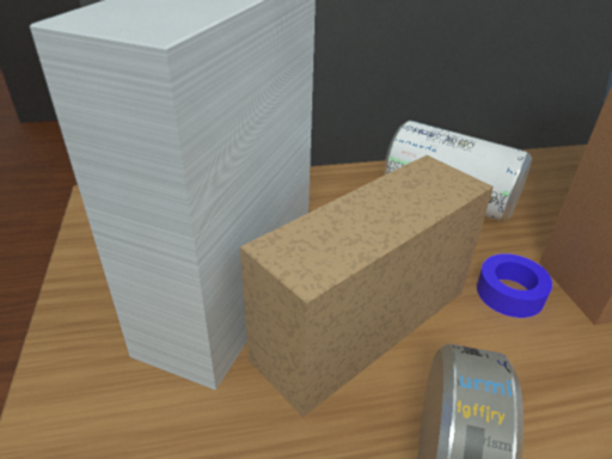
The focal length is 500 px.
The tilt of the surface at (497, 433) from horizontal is 31°.
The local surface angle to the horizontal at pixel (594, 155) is 90°.
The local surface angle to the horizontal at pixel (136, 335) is 90°.
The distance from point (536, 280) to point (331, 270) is 206 mm.
